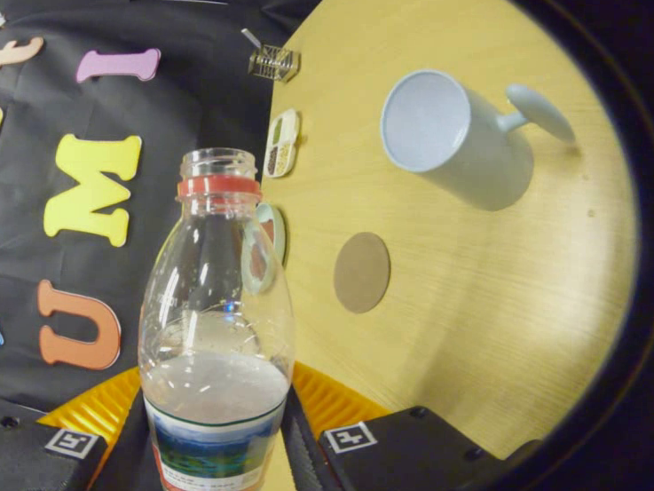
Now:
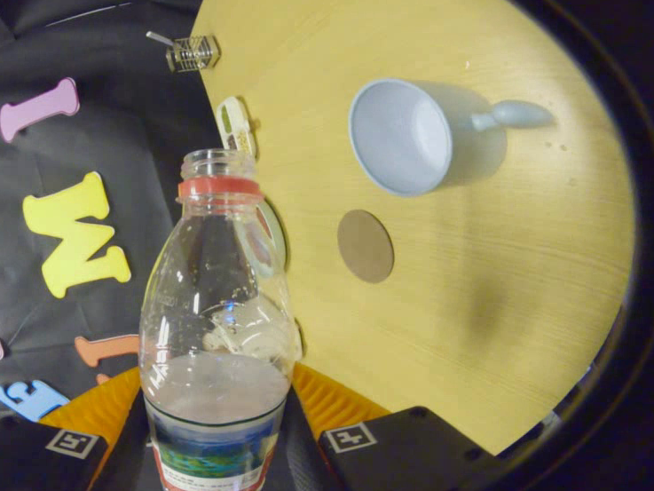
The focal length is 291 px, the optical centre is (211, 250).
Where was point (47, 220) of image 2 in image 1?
[75, 161]
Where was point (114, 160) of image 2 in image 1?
[160, 133]
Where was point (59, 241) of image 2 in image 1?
[76, 183]
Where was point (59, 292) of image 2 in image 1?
[50, 230]
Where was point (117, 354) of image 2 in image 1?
[73, 313]
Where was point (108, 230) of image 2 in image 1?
[125, 192]
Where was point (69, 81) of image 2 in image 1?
[156, 52]
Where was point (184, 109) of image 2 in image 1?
[243, 114]
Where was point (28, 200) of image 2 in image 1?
[68, 137]
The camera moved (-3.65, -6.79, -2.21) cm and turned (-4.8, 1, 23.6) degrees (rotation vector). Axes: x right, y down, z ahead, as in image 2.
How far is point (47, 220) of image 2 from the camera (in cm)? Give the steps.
Match in image 1: (75, 161)
Lens distortion: too large to triangulate
Depth ~ 78.6 cm
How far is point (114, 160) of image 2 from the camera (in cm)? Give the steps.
Match in image 1: (160, 133)
Lens distortion: too large to triangulate
Depth ~ 78.0 cm
